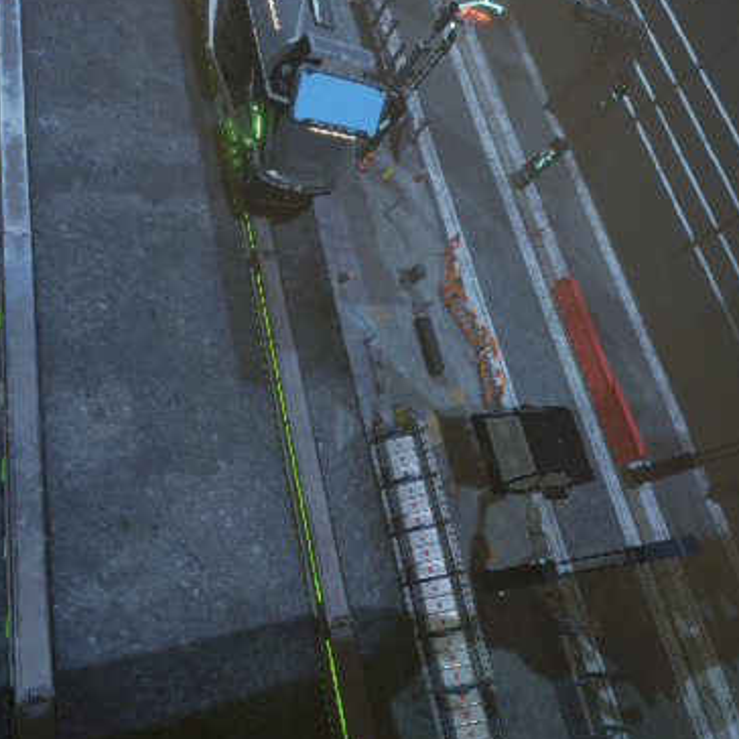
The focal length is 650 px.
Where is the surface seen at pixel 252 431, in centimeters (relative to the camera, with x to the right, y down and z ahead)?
(-314, 160, 1697)

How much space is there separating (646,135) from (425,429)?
17.9m

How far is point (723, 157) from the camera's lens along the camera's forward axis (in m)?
24.5

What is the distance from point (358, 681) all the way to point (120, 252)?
12.2 m

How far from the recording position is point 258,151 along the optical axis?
654 inches

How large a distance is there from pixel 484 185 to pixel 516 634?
15870 mm

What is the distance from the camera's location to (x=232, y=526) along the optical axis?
15.7 meters

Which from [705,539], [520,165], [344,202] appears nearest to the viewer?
[344,202]

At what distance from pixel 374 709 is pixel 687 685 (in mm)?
10407

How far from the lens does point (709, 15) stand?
25.0 meters

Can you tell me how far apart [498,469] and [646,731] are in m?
8.75

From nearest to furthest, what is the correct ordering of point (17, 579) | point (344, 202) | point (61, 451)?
1. point (17, 579)
2. point (61, 451)
3. point (344, 202)

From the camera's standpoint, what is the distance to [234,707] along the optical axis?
14214 millimetres

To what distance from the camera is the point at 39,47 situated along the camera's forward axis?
58.6 feet

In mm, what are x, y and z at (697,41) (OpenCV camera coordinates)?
(12313, -12514, 25388)

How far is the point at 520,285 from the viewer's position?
2390cm

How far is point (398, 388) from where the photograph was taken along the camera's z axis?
61.8 ft

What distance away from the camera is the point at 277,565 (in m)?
16.0

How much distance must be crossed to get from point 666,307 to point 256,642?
20.3m

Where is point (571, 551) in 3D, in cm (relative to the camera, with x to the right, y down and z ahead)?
(586, 533, 2006)

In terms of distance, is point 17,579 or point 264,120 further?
point 264,120

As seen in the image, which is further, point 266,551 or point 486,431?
point 486,431

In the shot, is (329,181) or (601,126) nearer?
(329,181)
